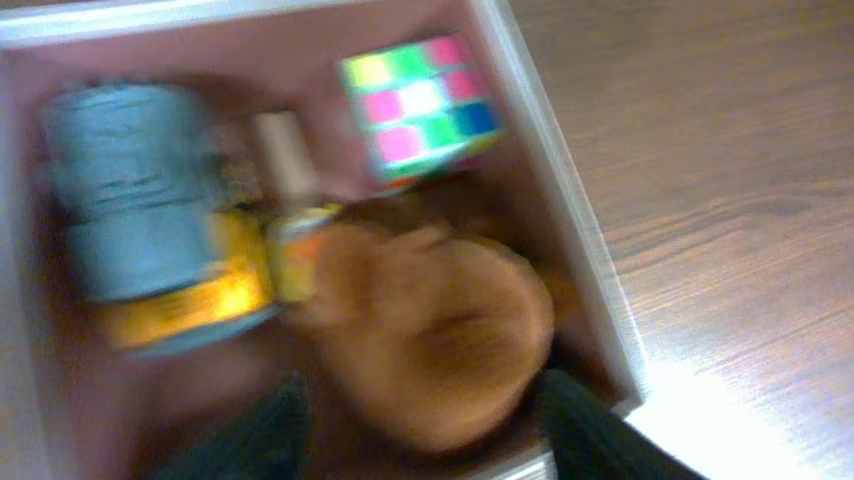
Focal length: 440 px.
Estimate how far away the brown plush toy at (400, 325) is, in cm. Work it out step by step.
Real size ≈ 9.2 cm
Opposite edges: (316, 292), (531, 377)
Apparent size = √((531 − 316)² + (377 − 292)²) = 231 px
Depth = focal length × real size ÷ apparent size = 440 × 9.2 ÷ 231 = 17.5 cm
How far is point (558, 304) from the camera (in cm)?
20.0
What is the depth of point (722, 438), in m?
0.26
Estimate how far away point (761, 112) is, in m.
0.33
